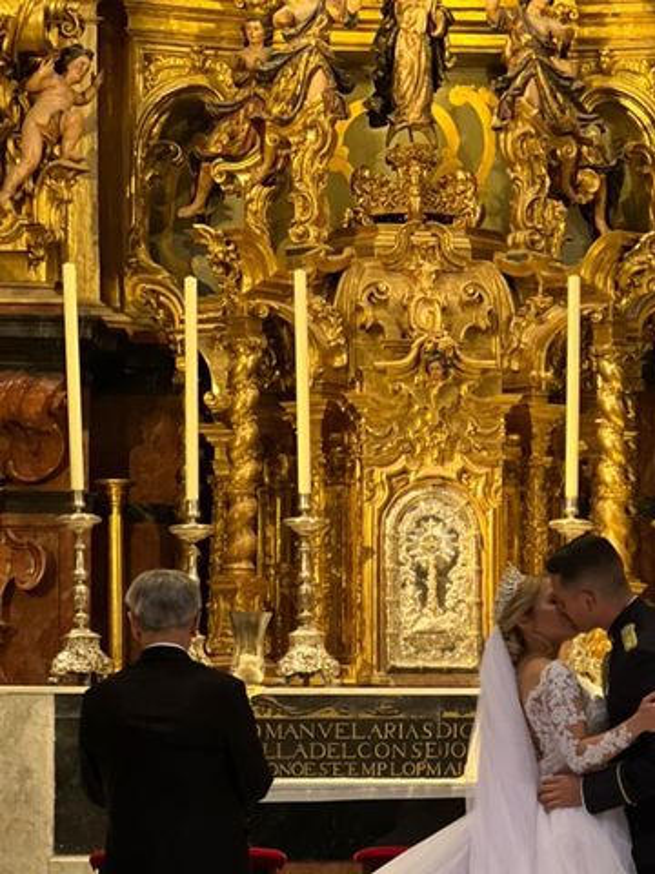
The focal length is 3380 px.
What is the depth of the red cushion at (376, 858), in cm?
1134.4
